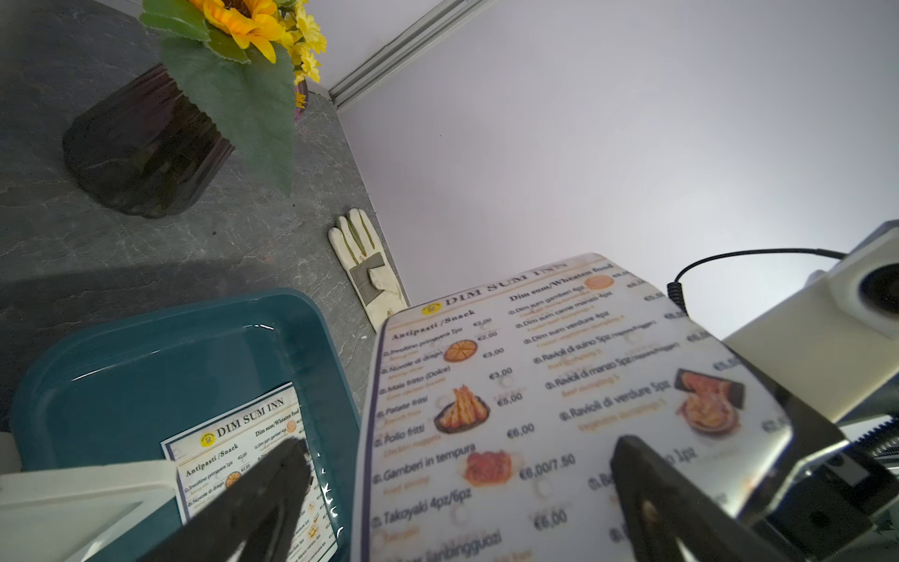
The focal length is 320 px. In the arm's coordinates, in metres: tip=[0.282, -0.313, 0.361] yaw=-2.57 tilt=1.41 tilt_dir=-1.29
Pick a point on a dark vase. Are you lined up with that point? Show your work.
Dark vase: at (145, 149)
Going straight down, the gripper lands at: (33, 541)
Error right in the picture: about -0.119 m (as if seen from straight overhead; perspective puts the point's pixel right of the landing spot)
Error up in the picture: about 0.242 m
Picture right, in the arm's axes = (cos(yaw), sin(yaw)) = (cos(-2.57), sin(-2.57)) = (-0.841, -0.541)
Picture up, in the arm's axes = (-sin(yaw), cos(yaw)) = (0.541, -0.841)
Move = error right * picture right + error up * picture up = -0.119 * (-0.841, -0.541) + 0.242 * (0.541, -0.841) = (0.231, -0.139) m
Goal = tip + move = (0.282, -0.313) + (0.231, -0.139) = (0.513, -0.452) m
Length of the move = sqrt(0.231^2 + (-0.139)^2) = 0.270 m
Lined up (within 0.02 m)? 0.270 >= 0.02, so no
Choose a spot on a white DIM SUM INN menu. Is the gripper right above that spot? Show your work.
White DIM SUM INN menu: at (554, 359)
Going straight down, the gripper lands at: (33, 541)
Error right in the picture: about 0.032 m
Error up in the picture: about 0.038 m
Picture right, in the arm's axes = (cos(yaw), sin(yaw)) = (cos(-2.57), sin(-2.57)) = (-0.841, -0.541)
Picture up, in the arm's axes = (-sin(yaw), cos(yaw)) = (0.541, -0.841)
Move = error right * picture right + error up * picture up = 0.032 * (-0.841, -0.541) + 0.038 * (0.541, -0.841) = (-0.006, -0.049) m
Goal = tip + move = (0.282, -0.313) + (-0.006, -0.049) = (0.276, -0.362) m
Length of the move = sqrt((-0.006)^2 + (-0.049)^2) = 0.049 m
Lined up (within 0.02 m)? 0.049 >= 0.02, so no
